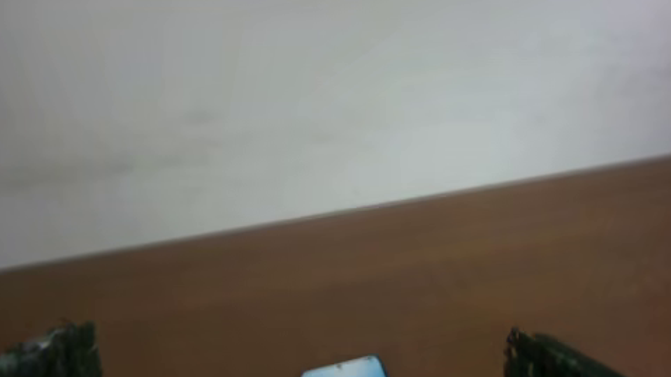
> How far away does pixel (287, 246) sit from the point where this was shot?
roughly 59.3 cm
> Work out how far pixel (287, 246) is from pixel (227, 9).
roughly 29.7 cm
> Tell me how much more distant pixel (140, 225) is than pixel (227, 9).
roughly 10.1 cm
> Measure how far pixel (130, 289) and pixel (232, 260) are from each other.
roughly 12.7 cm
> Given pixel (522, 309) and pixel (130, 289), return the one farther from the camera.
pixel (130, 289)
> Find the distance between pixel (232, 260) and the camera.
roughly 57.5 cm
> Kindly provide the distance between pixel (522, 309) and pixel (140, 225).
roughly 48.2 cm
